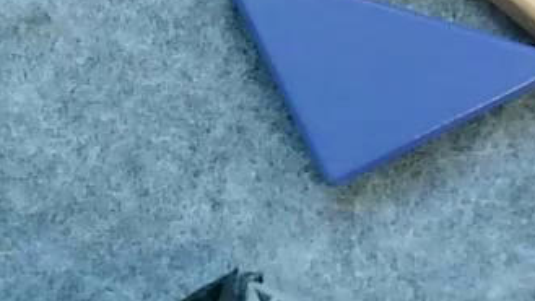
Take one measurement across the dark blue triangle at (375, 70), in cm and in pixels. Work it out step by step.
True span ~ 3.1 cm
Endpoints: (343, 181), (395, 6)
Span in the image = sqrt((395 - 343)**2 + (181 - 6)**2) = 183 px
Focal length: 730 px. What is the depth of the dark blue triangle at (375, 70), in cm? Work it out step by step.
Depth = focal length * true span / span in the image = 730 * 3.1 / 183 = 12.4 cm
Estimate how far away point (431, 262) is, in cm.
13.1
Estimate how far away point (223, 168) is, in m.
0.14
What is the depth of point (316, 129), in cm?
12.6
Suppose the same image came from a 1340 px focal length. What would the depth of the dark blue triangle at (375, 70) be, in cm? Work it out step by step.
Depth = focal length * true span / span in the image = 1340 * 3.1 / 183 = 22.7 cm
